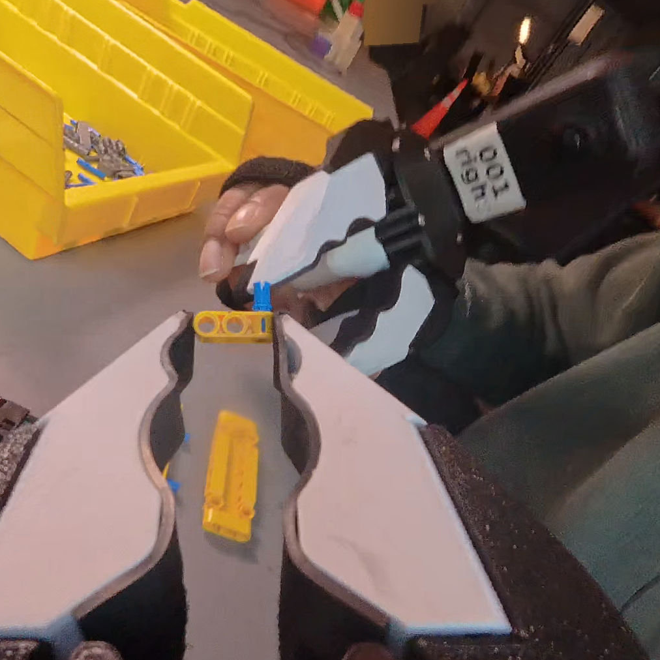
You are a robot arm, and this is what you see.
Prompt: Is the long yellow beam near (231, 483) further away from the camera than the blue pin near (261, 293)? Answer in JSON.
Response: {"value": true}

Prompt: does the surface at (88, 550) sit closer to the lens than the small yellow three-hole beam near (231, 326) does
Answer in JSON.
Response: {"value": true}

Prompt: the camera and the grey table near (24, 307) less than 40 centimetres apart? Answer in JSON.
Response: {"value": true}

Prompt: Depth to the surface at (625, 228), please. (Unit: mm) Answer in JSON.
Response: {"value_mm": 2689}

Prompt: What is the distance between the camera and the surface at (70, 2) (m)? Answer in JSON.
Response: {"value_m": 0.435}

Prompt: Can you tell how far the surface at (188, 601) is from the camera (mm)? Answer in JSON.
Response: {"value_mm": 195}

